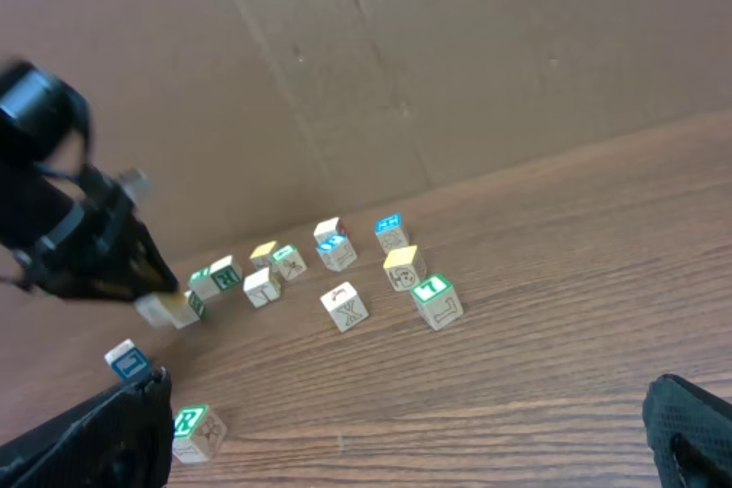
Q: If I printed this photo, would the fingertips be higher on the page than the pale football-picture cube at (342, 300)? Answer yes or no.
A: No.
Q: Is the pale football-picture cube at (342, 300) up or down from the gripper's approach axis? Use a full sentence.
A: In gripper coordinates, the vertical direction toward the pale football-picture cube at (342, 300) is down.
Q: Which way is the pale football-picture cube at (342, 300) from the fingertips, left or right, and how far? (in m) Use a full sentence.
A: Centering the tool tip on the pale football-picture cube at (342, 300) calls for a sideways translation of 0.076m left.
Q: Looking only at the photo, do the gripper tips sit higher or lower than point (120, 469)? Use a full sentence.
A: The gripper tips are higher in the photo.
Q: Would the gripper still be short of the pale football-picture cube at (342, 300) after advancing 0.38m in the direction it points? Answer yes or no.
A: no
